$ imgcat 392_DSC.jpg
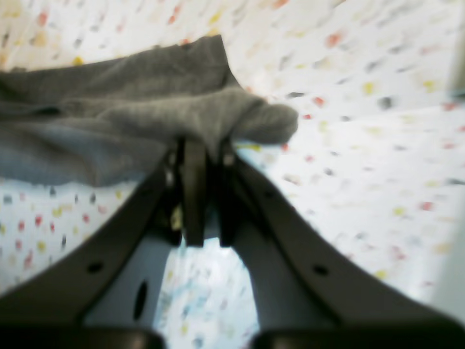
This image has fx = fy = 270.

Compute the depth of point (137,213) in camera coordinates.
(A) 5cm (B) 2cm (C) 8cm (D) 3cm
C
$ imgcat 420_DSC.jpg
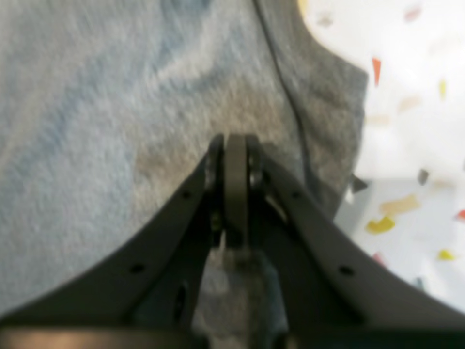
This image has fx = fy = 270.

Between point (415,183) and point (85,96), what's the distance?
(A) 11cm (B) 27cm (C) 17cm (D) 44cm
C
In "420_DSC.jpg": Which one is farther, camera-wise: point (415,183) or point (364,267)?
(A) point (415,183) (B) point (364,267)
A
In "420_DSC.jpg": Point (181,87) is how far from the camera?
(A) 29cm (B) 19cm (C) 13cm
C
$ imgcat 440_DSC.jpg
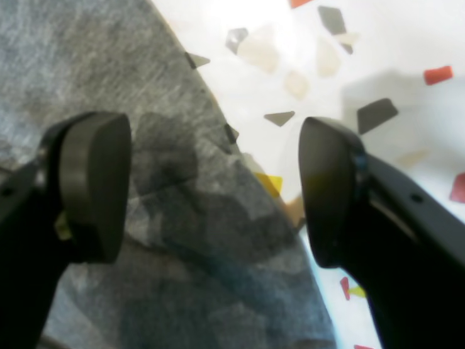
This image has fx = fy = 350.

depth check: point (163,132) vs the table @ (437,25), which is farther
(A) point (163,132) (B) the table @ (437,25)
A
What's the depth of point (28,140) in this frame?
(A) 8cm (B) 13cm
B
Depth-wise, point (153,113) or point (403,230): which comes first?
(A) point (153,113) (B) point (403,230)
B
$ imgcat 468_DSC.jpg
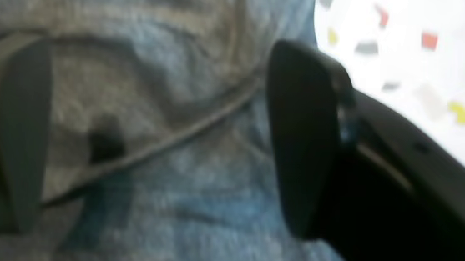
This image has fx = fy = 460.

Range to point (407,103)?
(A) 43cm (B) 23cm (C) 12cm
B
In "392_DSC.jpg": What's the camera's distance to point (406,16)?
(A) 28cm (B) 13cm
A
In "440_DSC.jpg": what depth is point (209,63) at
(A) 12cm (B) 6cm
A
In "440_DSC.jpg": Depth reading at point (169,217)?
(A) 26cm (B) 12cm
B
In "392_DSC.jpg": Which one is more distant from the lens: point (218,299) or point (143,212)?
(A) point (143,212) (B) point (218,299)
B
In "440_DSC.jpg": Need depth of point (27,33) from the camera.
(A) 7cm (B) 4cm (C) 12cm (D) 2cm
C
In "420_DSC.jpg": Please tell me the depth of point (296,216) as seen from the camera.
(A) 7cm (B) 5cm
A
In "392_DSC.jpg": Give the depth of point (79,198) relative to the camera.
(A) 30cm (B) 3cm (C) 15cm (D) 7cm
A
